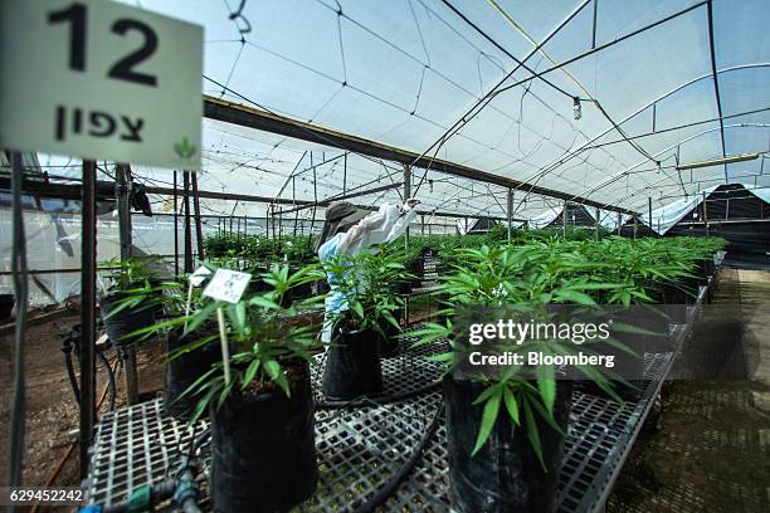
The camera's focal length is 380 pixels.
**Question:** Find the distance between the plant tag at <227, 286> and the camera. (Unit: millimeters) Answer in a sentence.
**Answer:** The estimated depth of the plant tag at <227, 286> from the camera is 872 millimetres.

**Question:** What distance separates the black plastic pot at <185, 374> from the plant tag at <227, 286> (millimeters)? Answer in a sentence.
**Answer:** distance from the black plastic pot at <185, 374> to the plant tag at <227, 286> is roughly 624 millimetres

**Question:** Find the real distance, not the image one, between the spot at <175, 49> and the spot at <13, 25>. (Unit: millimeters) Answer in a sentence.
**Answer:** The distance separating the spot at <175, 49> and the spot at <13, 25> is roughly 212 millimetres.

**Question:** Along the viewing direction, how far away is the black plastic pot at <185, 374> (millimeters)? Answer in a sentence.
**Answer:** In this image, the depth of the black plastic pot at <185, 374> is roughly 1290 millimetres.

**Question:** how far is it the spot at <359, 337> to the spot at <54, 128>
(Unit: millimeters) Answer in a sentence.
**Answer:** The spot at <359, 337> and the spot at <54, 128> sit about 1053 millimetres from each other.

